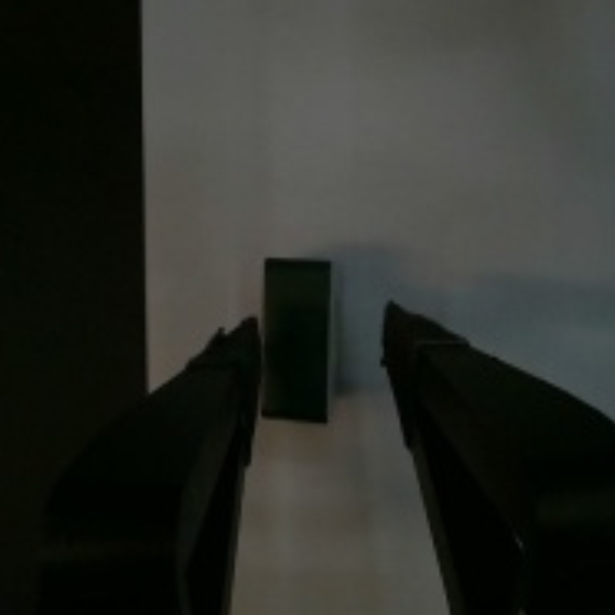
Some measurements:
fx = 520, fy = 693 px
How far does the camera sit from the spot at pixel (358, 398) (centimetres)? Approx. 18.8 centimetres
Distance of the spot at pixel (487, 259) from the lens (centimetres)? Approx. 17.9 centimetres
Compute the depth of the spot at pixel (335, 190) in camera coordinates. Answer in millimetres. Approx. 186 millimetres
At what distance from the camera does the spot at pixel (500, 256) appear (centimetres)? Approx. 17.8 centimetres
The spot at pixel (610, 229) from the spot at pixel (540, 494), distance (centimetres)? Approx. 12.6 centimetres
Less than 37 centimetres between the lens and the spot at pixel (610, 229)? Yes
